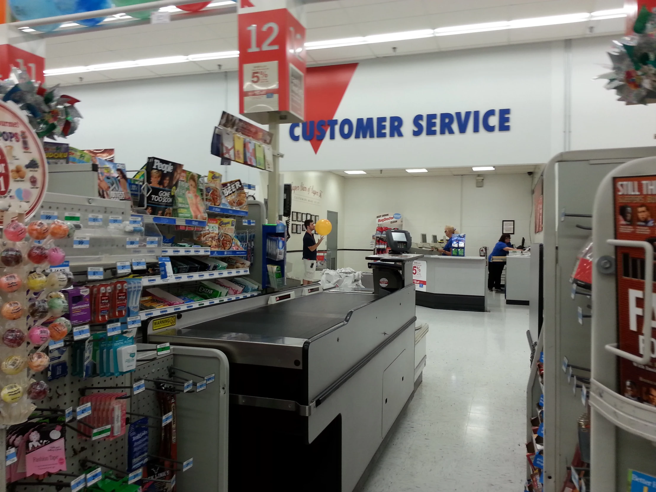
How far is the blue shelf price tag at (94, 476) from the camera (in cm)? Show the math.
Endpoints: (101, 467), (86, 486)
Actual span ≈ 7.6 cm
Span in the image = sqrt((101 - 86)^2 + (486 - 467)^2) = 24 px
Focal length ≈ 460 px
Distance from the camera = focal length * actual span / span in the image = 460 * 7.6 / 24 = 145.7 cm
